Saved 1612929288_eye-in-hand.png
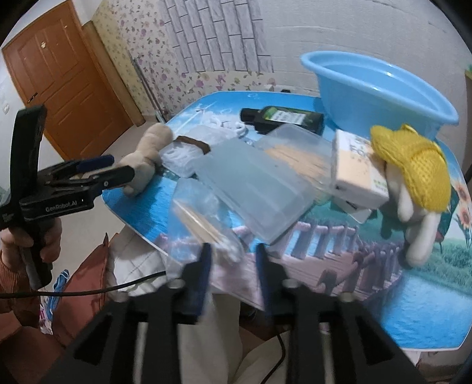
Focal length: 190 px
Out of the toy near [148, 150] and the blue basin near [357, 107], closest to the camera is the blue basin.
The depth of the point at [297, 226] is 17.6 cm.
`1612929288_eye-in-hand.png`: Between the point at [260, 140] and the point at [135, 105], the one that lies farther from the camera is the point at [135, 105].
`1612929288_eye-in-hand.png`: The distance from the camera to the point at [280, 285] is 7.5 cm.
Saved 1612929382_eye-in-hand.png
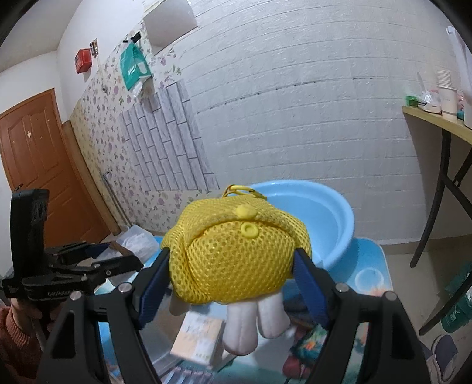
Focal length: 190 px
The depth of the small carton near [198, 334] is 15.8 cm.
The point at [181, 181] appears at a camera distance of 106.4 cm.
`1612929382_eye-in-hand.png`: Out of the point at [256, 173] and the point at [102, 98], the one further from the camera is the point at [102, 98].
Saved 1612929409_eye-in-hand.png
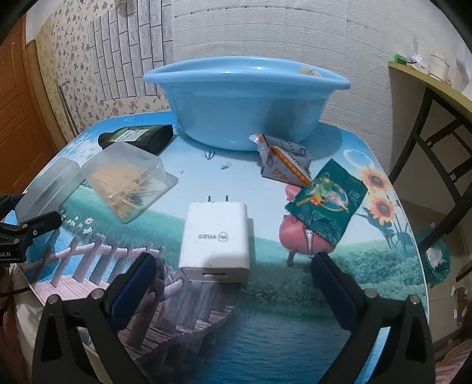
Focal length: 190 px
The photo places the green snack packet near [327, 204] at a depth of 13.7 cm.
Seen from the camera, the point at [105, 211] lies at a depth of 14.5 cm.
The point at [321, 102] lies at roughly 16.2 cm from the camera.
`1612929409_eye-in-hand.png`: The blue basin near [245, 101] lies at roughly 14.1 cm from the camera.
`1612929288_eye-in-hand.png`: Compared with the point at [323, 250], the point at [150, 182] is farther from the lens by 11.6 cm.
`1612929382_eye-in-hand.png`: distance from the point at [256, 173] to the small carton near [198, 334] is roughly 73.2 cm
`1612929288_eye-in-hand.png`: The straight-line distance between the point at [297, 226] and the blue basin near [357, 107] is 19.5 cm.
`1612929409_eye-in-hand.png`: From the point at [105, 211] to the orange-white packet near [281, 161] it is 16.9 cm.
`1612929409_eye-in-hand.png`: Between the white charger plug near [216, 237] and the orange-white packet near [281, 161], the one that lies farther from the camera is the orange-white packet.
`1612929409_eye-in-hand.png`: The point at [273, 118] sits 15.7 cm from the camera.
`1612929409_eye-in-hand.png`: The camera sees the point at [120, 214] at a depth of 12.9 cm.
